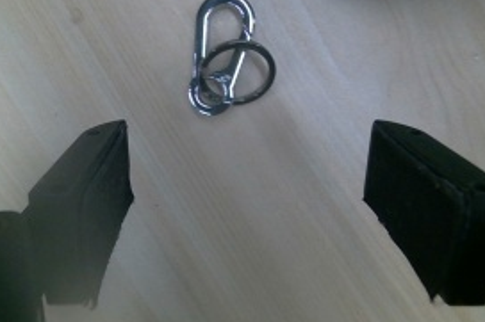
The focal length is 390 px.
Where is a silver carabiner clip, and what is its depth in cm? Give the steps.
Location: (213, 107)
Endpoints: (195, 51), (271, 59)
Span in the image = sqrt((271 - 195)**2 + (59 - 51)**2) = 76 px
Real span ~ 3.1 cm
Depth = focal length * real span / span in the image = 390 * 3.1 / 76 = 15.9 cm
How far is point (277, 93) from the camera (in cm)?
15.9
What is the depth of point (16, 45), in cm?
16.0
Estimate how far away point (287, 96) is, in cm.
15.9
